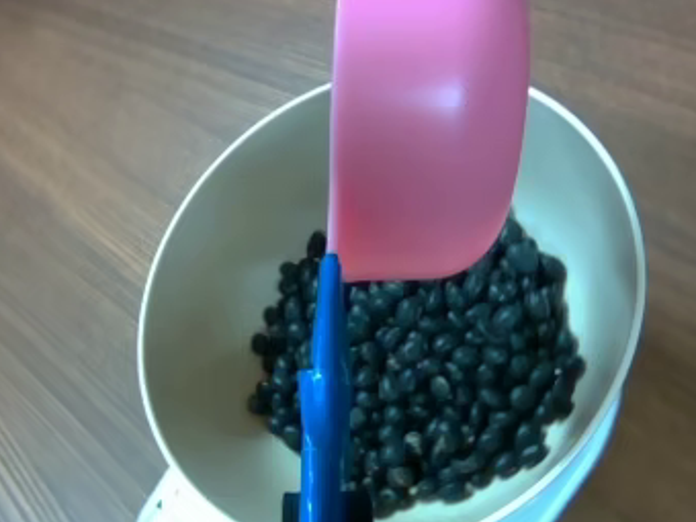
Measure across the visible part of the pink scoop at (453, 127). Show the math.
Actual span ~ 3.3 cm
Edges: (332, 125), (523, 129)
Span in pixels = sqrt((523 - 332)**2 + (129 - 125)**2) = 191 px
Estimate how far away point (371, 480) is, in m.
0.242
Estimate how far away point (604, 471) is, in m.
0.258
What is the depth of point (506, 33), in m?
0.108
